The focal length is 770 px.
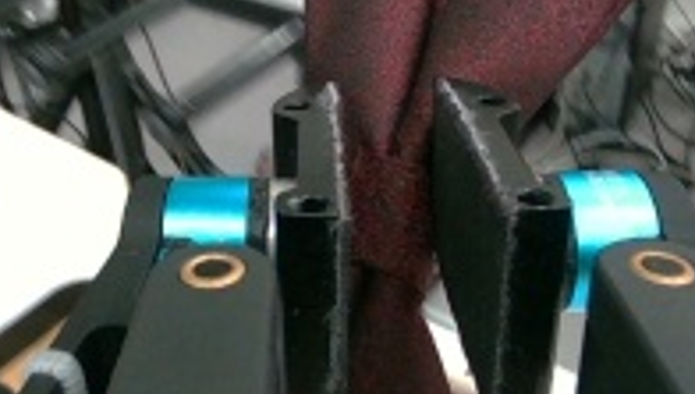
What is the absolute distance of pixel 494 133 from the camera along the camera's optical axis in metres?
0.092

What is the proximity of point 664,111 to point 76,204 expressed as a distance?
157.4 centimetres

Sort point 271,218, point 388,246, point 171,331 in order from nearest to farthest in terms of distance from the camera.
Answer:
1. point 171,331
2. point 271,218
3. point 388,246

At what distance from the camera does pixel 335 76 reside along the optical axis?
0.123 metres

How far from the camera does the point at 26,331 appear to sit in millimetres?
337

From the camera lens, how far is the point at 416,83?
12.0cm

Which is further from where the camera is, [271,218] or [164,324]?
[271,218]

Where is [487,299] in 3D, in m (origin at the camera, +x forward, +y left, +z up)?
(0.087, -0.015, -0.011)

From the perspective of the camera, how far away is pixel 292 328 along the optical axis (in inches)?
3.25

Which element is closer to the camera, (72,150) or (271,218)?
(271,218)

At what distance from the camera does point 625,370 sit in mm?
65

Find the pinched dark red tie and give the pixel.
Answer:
(445, 15)

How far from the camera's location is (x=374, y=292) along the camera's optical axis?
0.115 meters

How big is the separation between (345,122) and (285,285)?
4.3 cm

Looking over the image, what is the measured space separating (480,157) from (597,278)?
22mm

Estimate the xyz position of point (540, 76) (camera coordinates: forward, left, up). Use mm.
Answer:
(115, -29, 18)

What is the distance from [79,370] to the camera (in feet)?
0.218

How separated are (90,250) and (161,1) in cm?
23.7
